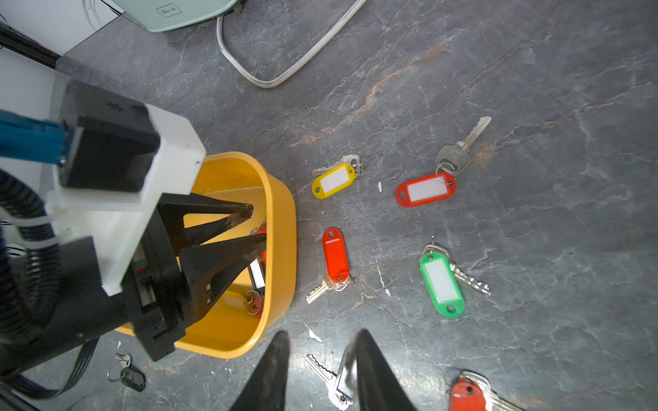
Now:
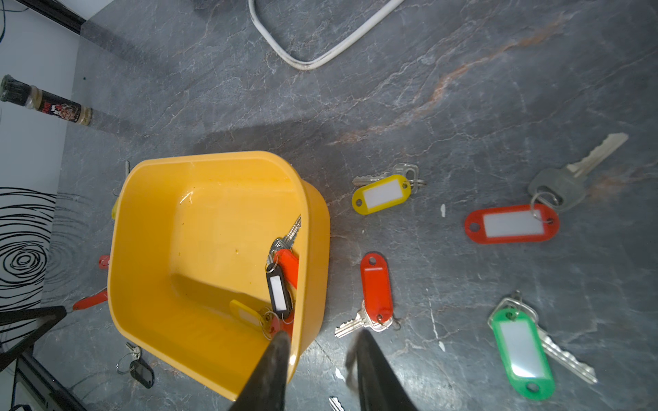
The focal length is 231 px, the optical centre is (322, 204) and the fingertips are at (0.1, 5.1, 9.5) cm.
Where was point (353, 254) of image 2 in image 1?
[316, 232]
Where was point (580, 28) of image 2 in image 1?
[456, 47]
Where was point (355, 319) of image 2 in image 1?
[321, 285]
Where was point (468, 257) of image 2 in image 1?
[400, 219]
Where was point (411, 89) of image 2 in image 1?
[350, 97]
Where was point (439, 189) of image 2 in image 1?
[376, 171]
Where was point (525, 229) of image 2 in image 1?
[435, 192]
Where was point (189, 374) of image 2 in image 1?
[190, 348]
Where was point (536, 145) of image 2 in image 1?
[437, 130]
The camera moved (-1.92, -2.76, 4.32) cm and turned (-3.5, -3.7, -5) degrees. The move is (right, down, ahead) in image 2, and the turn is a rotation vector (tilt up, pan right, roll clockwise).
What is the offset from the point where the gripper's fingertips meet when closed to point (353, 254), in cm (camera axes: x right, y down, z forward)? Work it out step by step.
In image 1: (316, 232)
Lens distortion: small
Without the rotation = (316, 232) rotated by (3.5, 3.7, 5) degrees = (329, 218)
Shift in y = 218 − 254 = -36 px
Pixels from centre = 218 − 204 = 14 px
Depth = (focal length × move down − pixels from centre × move ahead) ÷ shift = (231 × (-2.76) − 14 × 4.32) ÷ (-36) = (-637.56 − 60.48) ÷ (-36) = -698.04 ÷ (-36) = 19.4 cm
Right of the camera ≈ 2.6 cm
Down from the camera ≈ 4.0 cm
From the fingertips = (right, down, depth) − fingertips = (2.6, 4.0, 19.4) − (0.1, 5.1, 9.5) = (2.5, -1.1, 9.9) cm
Between the fingers? no
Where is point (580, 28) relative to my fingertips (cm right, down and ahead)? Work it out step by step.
In image 1: (456, 47)
Lens distortion: small
Without the rotation = (456, 47) rotated by (3.5, 3.7, 5) degrees = (499, 32)
Shift in x = 499 − 580 = -81 px
Pixels from centre = 499 − 322 = 177 px
Depth = (focal length × move right − pixels from centre × move ahead) ÷ shift = (231 × (-1.92) − 177 × 4.32) ÷ (-81) = (-443.52 − 764.64) ÷ (-81) = -1208.16 ÷ (-81) = 14.9 cm
Right of the camera ≈ 16.7 cm
Down from the camera ≈ -10.6 cm
From the fingertips = (right, down, depth) − fingertips = (16.7, -10.6, 14.9) − (0.1, 5.1, 9.5) = (16.6, -15.7, 5.4) cm
Between the fingers? no
